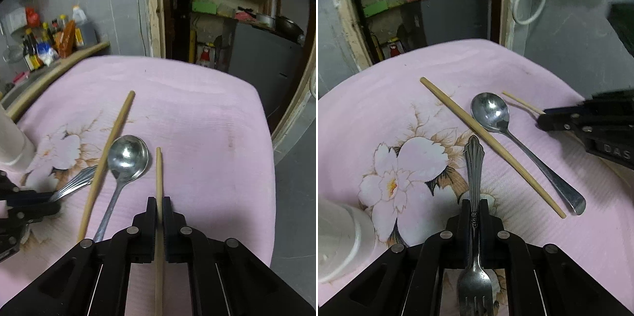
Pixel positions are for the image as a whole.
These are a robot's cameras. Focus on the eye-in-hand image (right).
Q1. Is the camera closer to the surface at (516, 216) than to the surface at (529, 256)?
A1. No

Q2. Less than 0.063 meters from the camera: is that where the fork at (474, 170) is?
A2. No

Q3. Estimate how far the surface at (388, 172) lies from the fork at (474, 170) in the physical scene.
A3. About 0.081 meters

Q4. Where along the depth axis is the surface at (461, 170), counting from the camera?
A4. About 0.136 meters

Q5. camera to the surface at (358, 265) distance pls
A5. About 0.077 meters

